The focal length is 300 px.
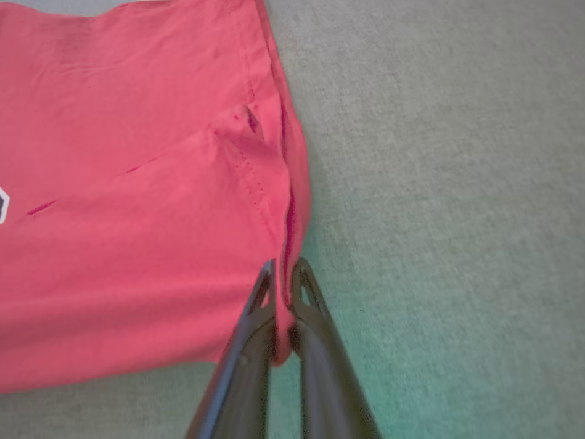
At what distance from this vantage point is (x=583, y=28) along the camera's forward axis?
19.6 centimetres

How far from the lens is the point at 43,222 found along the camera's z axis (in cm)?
12.7

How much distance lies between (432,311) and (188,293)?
9.6cm

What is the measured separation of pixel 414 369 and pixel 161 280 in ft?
0.342

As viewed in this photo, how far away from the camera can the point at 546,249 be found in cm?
12.8

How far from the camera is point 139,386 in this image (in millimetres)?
111

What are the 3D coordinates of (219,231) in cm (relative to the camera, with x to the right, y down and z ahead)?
(-3.0, 0.5, 12.3)

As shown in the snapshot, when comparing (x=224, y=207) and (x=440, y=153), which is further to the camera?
(x=440, y=153)

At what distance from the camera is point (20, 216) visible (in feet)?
0.435

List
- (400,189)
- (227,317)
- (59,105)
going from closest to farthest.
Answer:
(227,317)
(400,189)
(59,105)

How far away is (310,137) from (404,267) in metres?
0.077

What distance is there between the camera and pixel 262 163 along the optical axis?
0.442 ft

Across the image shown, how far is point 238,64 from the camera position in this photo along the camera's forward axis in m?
0.171

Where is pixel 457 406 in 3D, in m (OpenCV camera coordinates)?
(0.061, 0.069, 0.107)

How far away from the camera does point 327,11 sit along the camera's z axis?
0.649 feet

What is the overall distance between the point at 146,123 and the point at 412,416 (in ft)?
0.590

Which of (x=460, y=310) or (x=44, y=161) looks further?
(x=44, y=161)

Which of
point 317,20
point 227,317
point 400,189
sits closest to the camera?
point 227,317

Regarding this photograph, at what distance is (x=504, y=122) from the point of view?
0.158 meters

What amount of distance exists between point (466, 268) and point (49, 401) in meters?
0.178

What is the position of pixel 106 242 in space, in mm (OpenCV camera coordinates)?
(-77, 9, 121)

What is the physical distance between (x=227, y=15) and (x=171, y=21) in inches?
1.39
